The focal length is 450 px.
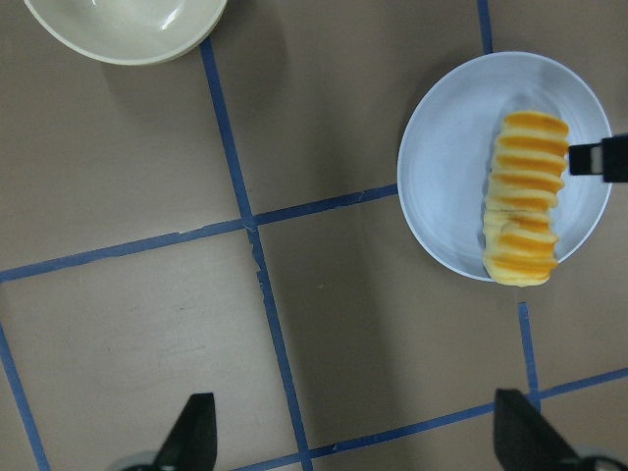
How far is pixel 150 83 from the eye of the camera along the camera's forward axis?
15.27 inches

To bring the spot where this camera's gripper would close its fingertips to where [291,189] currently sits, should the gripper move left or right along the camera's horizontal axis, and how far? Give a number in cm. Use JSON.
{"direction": "left", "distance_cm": 3.5}

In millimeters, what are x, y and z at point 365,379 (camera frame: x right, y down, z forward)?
(48, 139, 446)

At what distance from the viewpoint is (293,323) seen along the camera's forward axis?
431 millimetres

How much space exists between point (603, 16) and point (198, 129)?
1.264ft

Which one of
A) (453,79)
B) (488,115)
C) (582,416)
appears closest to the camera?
(453,79)

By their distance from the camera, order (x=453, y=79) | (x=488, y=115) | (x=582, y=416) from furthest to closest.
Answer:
(x=582, y=416), (x=488, y=115), (x=453, y=79)

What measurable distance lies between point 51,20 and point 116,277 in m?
0.21

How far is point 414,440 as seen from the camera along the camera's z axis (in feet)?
1.51

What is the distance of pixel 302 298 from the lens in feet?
1.41

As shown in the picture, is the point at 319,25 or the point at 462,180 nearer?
the point at 319,25

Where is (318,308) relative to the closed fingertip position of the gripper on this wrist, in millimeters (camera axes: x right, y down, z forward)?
(-11, 10, 271)

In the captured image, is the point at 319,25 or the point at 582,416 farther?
the point at 582,416

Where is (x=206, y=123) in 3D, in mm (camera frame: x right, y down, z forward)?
(-96, -100, 397)

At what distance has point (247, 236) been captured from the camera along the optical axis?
0.41 metres

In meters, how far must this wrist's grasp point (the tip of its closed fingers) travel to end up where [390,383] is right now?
0.31

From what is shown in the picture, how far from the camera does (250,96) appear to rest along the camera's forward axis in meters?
0.40

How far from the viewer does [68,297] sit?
0.41 meters

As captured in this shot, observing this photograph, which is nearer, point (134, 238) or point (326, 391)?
point (134, 238)

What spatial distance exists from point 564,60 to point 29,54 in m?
0.47

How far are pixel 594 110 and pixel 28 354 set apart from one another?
555 millimetres

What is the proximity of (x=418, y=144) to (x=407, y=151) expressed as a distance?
1.5cm

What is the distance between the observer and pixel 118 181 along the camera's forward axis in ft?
1.30

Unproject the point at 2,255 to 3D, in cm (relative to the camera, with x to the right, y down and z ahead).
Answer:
(-27.5, 1.6, 39.7)

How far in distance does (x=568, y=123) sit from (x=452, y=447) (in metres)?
0.34

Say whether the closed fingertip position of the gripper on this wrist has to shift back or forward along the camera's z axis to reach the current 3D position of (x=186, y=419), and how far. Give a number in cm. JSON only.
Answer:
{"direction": "back", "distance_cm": 3.3}

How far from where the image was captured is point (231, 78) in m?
0.39
